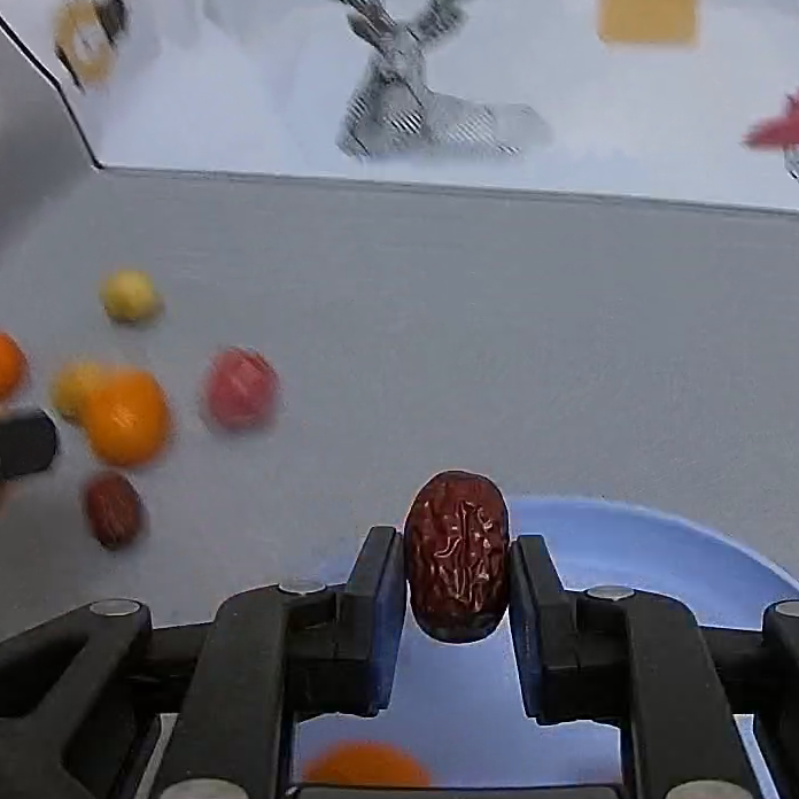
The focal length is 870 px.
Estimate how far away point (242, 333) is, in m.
0.384
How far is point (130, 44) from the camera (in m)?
0.515
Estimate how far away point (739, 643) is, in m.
0.093
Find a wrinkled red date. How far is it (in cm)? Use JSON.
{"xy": [456, 533], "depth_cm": 14.1}
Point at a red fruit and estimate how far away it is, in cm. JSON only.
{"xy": [239, 382], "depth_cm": 33.1}
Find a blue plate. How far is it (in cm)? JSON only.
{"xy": [456, 708], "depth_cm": 24.2}
